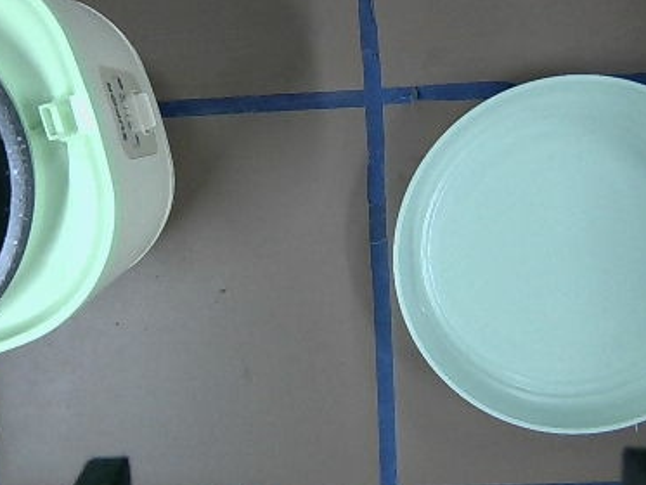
> Depth to point (182, 94), please. Measure in centimetres.
46.8 cm
> depth of point (419, 368)
Measure in centimetres.
49.0 cm
> Distance, point (629, 155) to point (187, 232) in centimetres?
25.9 cm
> How far from the camera would you say point (187, 232) is in centimetres?
48.1 cm
> What is the depth value of point (629, 155) in centimetres?
45.5 cm
> farther from camera: point (92, 155) than point (89, 343)? Answer yes or no.
No
> Point (416, 89) is how far from the camera in centimetres?
46.2 cm
